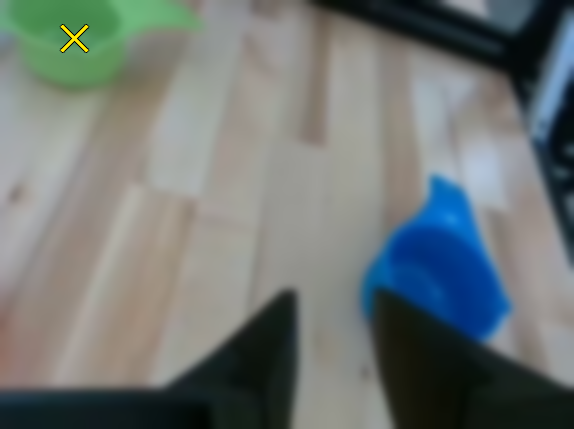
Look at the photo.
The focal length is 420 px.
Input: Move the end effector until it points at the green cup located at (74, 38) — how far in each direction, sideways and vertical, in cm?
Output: Left: 17.5 cm, up: 8.9 cm.
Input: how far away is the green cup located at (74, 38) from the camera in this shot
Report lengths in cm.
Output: 30.5 cm.
